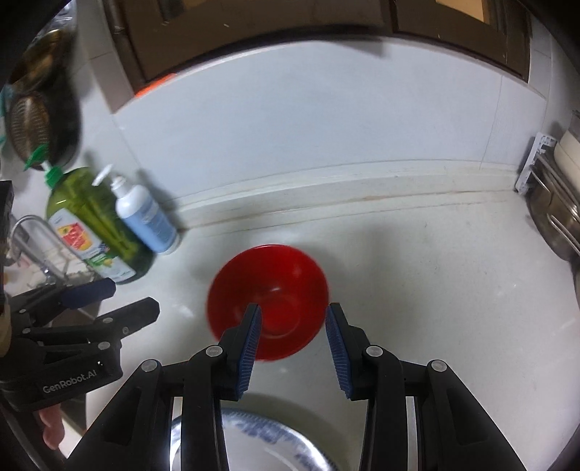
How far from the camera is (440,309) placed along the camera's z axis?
0.725 ft

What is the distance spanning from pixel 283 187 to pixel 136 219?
228 mm

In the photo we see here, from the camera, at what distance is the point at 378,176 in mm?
311

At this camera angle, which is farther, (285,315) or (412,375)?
(285,315)

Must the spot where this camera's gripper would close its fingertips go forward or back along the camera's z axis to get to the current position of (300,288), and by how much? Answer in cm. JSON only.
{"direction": "forward", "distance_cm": 10.6}

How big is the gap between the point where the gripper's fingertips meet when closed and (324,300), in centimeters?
7.2

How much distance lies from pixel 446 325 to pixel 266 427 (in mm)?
226

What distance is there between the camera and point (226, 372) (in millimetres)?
69

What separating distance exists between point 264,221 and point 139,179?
0.753 feet

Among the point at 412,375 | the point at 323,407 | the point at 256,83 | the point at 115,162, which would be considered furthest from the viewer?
the point at 115,162

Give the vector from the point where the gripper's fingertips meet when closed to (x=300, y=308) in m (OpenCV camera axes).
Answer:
(0.006, 0.028, 0.104)

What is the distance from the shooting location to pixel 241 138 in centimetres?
26.5

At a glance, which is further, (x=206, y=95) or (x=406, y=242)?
(x=406, y=242)

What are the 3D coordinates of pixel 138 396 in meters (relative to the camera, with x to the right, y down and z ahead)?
(-0.051, 0.049, 0.048)

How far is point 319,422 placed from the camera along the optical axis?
176 millimetres

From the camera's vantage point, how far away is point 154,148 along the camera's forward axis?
25.5 cm

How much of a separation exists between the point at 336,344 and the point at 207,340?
0.217 metres

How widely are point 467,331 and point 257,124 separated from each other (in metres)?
0.366

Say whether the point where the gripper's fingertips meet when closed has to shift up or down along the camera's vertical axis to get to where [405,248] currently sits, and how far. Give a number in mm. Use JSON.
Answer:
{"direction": "up", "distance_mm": 37}

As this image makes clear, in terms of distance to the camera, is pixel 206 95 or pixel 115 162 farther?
pixel 115 162

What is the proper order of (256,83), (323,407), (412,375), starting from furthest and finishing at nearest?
(256,83) > (323,407) > (412,375)

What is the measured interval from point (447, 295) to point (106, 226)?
18.77 inches

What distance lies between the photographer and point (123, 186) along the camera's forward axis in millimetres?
240

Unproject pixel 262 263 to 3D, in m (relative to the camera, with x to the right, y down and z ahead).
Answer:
(-0.034, 0.016, 0.243)

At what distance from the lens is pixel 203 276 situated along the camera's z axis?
0.309m

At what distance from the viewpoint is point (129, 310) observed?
10.5 centimetres

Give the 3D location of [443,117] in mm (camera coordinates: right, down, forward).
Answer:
(218, -191, 229)
